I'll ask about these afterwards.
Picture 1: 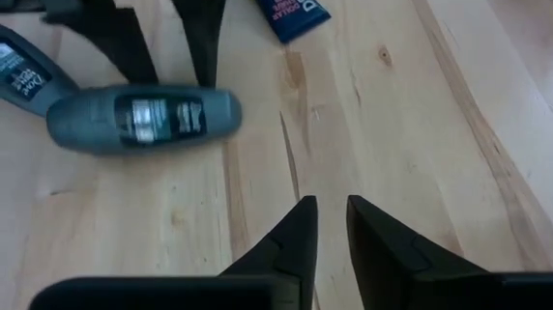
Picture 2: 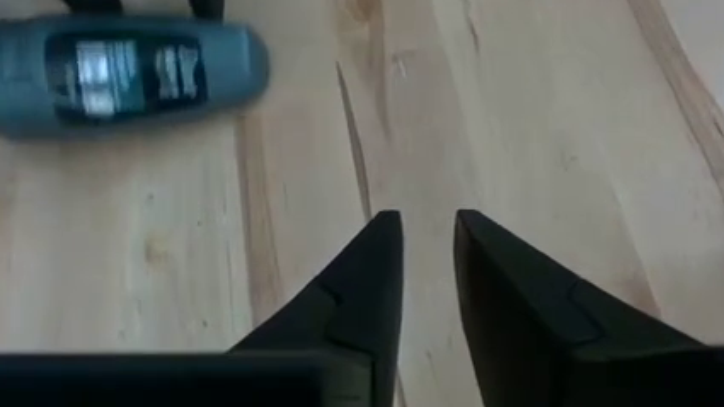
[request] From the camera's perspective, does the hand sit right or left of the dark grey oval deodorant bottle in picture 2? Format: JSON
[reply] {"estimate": "right"}
